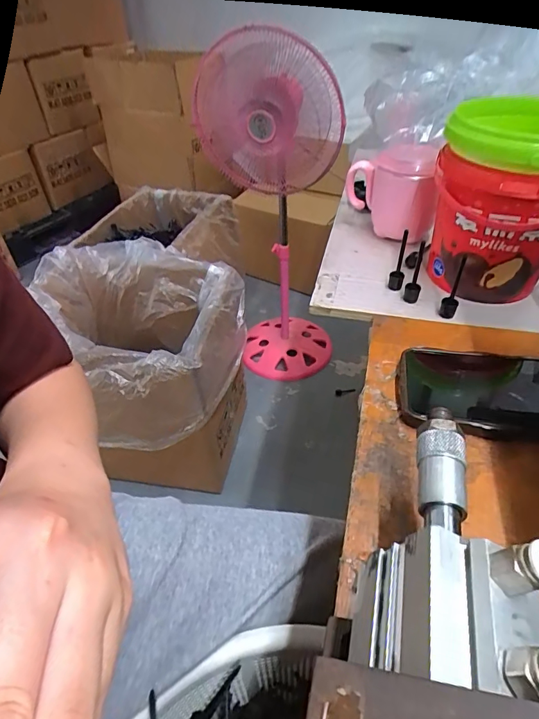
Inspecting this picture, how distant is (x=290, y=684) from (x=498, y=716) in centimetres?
36.5

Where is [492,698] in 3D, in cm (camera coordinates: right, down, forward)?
(6.1, 9.3, 11.8)

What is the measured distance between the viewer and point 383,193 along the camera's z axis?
531mm

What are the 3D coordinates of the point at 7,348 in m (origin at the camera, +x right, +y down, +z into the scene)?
(-0.162, -0.007, 0.267)

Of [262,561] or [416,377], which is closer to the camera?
[262,561]

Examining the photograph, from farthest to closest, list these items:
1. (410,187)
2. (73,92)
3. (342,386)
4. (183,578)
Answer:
(73,92) > (342,386) > (410,187) > (183,578)

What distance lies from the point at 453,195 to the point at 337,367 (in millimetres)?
1030

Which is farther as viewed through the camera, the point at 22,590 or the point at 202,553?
the point at 202,553

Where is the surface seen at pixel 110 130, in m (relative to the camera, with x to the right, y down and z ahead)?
(-0.648, -0.934, 1.765)

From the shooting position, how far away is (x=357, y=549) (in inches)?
9.96

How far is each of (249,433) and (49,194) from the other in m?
1.694

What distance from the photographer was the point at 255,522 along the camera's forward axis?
44.0cm

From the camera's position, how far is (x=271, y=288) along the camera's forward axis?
1782mm

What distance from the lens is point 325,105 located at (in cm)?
91.4

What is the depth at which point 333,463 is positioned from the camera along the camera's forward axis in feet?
3.738

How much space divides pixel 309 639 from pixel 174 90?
66.74 inches

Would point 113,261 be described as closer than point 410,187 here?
No

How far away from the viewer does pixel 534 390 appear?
495 mm

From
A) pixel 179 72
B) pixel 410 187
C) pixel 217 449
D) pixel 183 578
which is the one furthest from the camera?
pixel 179 72

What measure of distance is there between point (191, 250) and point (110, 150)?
102.5 cm

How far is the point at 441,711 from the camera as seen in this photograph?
12.0 cm

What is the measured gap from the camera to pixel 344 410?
1.259 metres

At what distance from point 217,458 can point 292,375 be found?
0.441 metres
